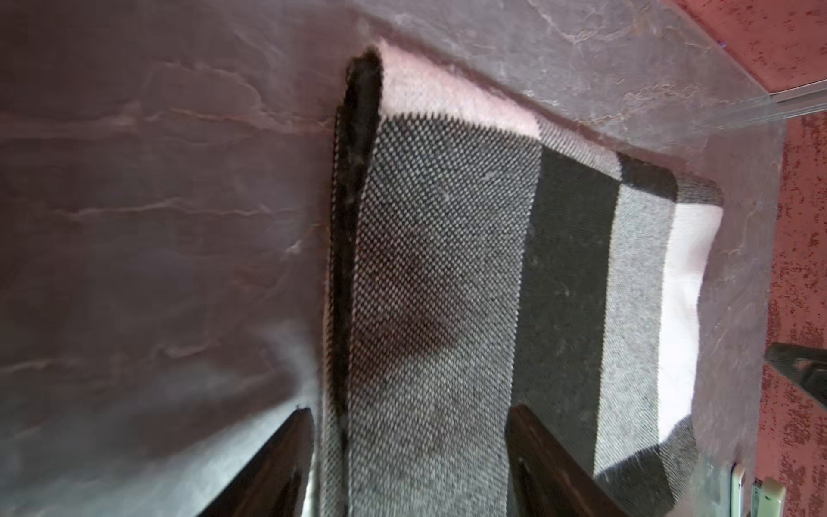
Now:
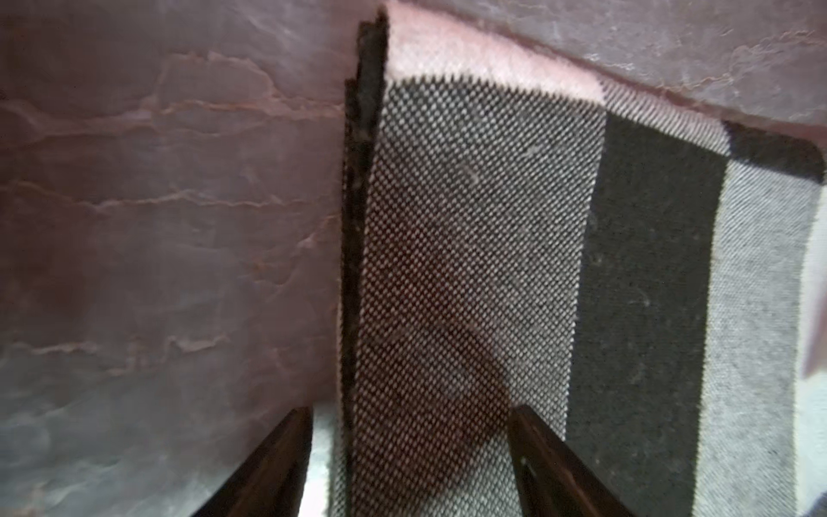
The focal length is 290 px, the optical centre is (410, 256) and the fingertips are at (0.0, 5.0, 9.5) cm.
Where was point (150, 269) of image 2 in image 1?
[136, 279]
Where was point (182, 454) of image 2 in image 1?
[171, 458]
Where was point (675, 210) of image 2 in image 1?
[586, 221]
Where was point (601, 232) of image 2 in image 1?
[537, 239]
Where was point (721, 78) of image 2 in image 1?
[616, 116]
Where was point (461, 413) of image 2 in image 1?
[433, 391]
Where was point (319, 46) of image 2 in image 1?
[304, 66]
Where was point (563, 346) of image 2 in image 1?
[509, 330]
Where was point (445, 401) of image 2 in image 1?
[420, 382]
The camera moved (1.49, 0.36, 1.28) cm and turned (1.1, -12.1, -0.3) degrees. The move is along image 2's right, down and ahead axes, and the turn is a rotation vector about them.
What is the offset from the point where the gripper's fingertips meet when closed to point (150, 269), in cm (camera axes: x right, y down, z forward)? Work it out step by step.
In image 1: (136, 279)
Lens distortion: small
Without the rotation = (136, 279) rotated by (-1.1, 12.1, 0.3) degrees = (233, 280)
Shift in x = 233 − 150 = 83 px
Pixels from centre = 233 − 410 = -177 px
Depth = (focal length × move right − pixels from centre × move ahead) ÷ shift = (290 × 1.49 − (-177) × 1.28) ÷ 83 = (432.1 − (-226.56)) ÷ 83 = 658.66 ÷ 83 = 7.9 cm
Right of the camera = (x − centre x) × depth ÷ focal length = (150 − 410) × 7.9 ÷ 290 = -7.1 cm
Down from the camera = (y − centre y) × depth ÷ focal length = (269 − 256) × 7.9 ÷ 290 = 0.4 cm
Offset = (right, down, depth) − fingertips = (-7.1, 0.4, 7.9) − (0.0, 5.0, 9.5) = (-7.1, -4.6, -1.6) cm
Between the fingers? no
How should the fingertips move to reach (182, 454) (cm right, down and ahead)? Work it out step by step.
In image 1: (171, 458)
Lens distortion: small
Without the rotation = (171, 458) rotated by (-1.1, 12.1, 0.3) degrees = (257, 438)
Shift in x = 257 − 182 = 75 px
Pixels from centre = 257 − 410 = -153 px
Depth = (focal length × move right − pixels from centre × move ahead) ÷ shift = (290 × 1.49 − (-153) × 1.28) ÷ 75 = (432.1 − (-195.84)) ÷ 75 = 627.94 ÷ 75 = 8.4 cm
Right of the camera ≈ -6.6 cm
Down from the camera ≈ 5.4 cm
Offset = (right, down, depth) − fingertips = (-6.6, 5.4, 8.4) − (0.0, 5.0, 9.5) = (-6.6, 0.4, -1.1) cm
Between the fingers? no
